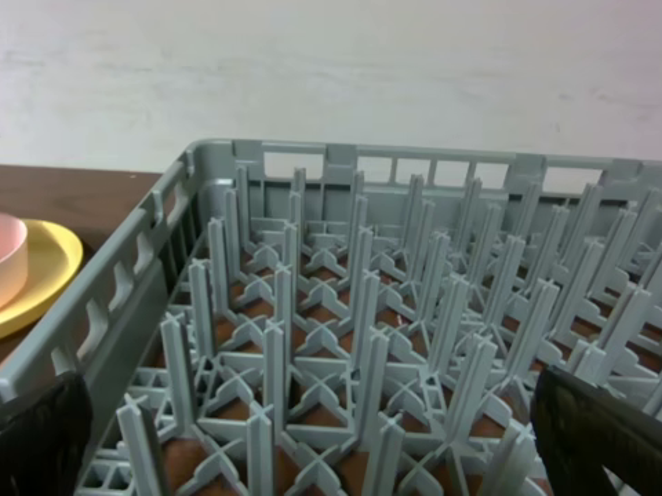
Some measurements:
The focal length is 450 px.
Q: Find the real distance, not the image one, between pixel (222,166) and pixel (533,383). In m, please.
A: Approximately 0.332 m.
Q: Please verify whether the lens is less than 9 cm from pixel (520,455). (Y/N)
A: N.
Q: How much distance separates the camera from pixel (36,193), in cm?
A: Approximately 53.8 cm.
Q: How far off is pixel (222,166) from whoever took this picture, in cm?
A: Approximately 44.8 cm.
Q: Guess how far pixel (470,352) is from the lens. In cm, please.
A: Approximately 23.8 cm.
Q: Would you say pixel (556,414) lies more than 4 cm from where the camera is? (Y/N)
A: Y.
